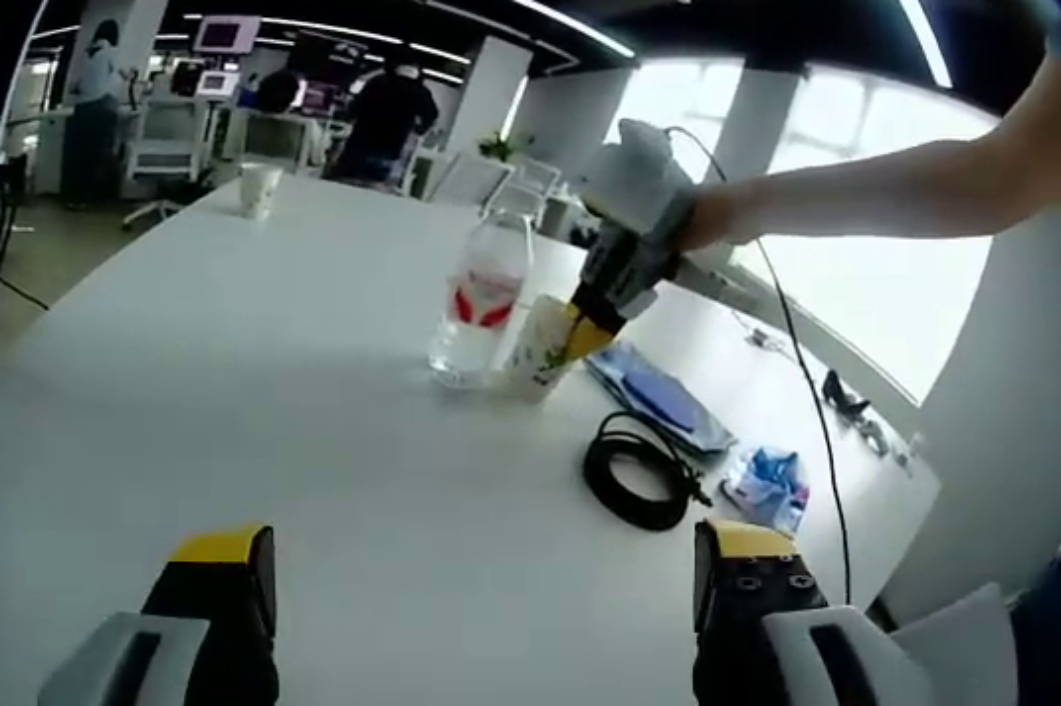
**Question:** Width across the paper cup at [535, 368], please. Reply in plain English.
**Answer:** The paper cup at [535, 368] has a width of 0.054 m.

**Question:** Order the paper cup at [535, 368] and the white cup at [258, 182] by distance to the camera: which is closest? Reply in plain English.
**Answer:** Of the paper cup at [535, 368] and the white cup at [258, 182], the camera is closer to the paper cup.

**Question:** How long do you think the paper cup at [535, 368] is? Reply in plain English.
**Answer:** Measured end to end, the paper cup at [535, 368] is approximately 0.094 m.

